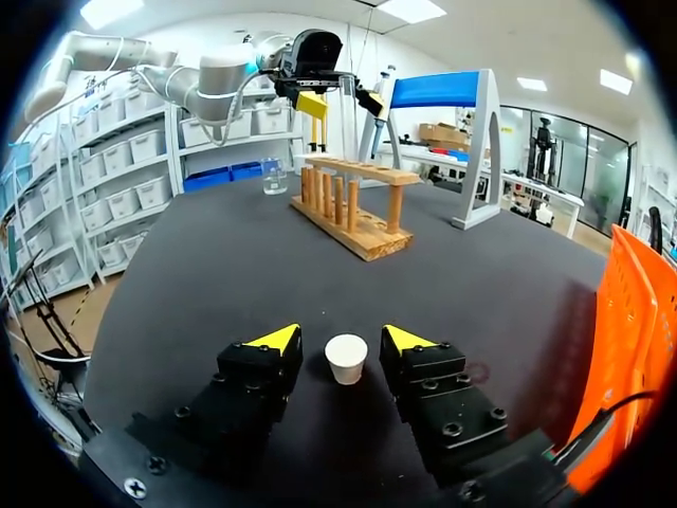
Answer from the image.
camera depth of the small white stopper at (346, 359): 10 cm
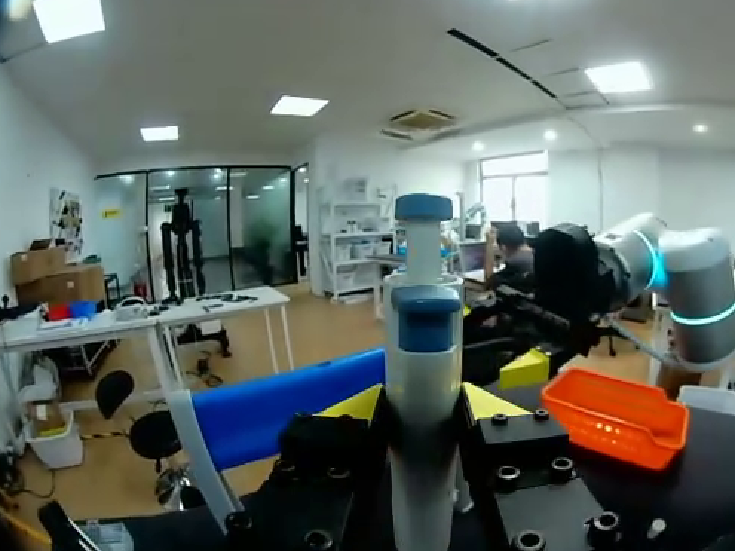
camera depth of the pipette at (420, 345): 8 cm
